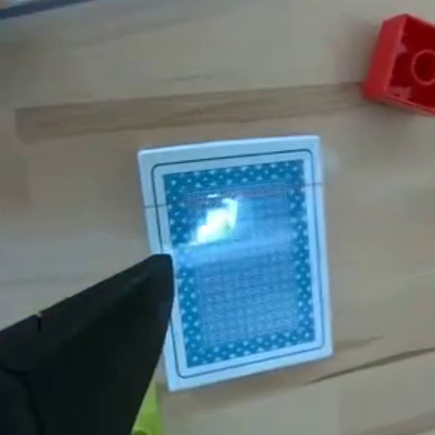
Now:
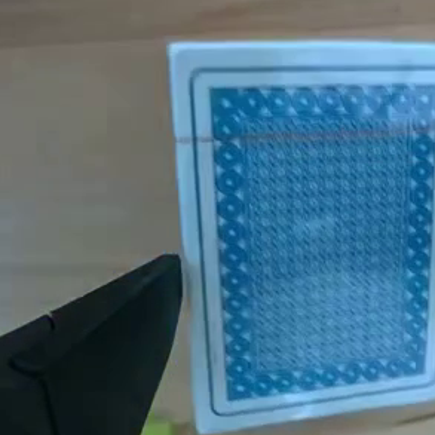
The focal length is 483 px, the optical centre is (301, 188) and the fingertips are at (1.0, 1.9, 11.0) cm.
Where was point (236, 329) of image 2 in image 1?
[189, 320]
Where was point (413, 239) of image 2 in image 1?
[297, 254]
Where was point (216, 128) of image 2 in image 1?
[168, 197]
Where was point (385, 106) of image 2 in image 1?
[270, 175]
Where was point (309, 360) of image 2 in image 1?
[238, 336]
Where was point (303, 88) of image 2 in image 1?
[220, 169]
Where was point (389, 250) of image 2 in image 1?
[283, 262]
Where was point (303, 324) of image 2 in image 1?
[232, 313]
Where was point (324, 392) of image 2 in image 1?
[250, 357]
